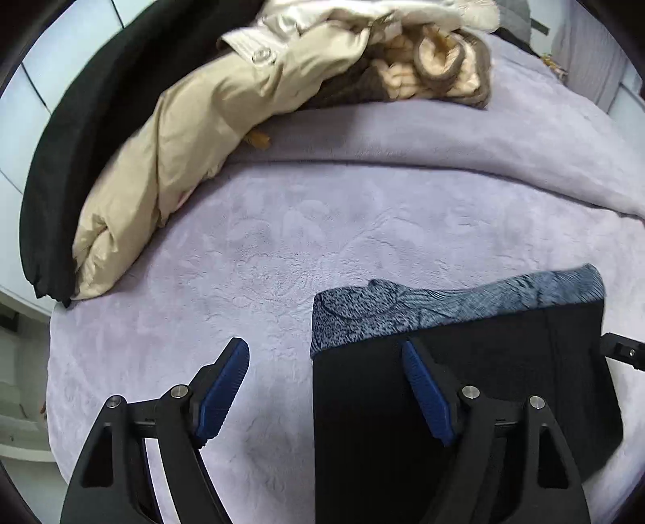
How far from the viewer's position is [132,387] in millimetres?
139

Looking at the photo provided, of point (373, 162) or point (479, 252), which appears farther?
point (373, 162)

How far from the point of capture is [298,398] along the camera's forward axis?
122 mm

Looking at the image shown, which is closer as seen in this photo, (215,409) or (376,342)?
(215,409)

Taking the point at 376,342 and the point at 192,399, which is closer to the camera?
the point at 192,399

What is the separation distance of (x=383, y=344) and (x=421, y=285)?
47 millimetres

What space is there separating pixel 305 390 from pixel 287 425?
24 mm

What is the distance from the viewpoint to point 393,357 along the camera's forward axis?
110 millimetres

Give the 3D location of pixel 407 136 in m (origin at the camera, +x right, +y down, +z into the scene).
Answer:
(0.073, -0.116, 0.179)

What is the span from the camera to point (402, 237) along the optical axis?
0.16 meters

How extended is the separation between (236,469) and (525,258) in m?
0.25

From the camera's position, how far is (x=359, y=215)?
0.558ft

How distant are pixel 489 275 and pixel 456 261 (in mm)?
27

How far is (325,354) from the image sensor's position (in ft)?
0.40

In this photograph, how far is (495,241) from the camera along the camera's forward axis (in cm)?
14.8

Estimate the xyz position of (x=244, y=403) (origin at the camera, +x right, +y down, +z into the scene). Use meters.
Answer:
(-0.046, 0.077, 0.124)

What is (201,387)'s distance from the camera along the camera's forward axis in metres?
0.07
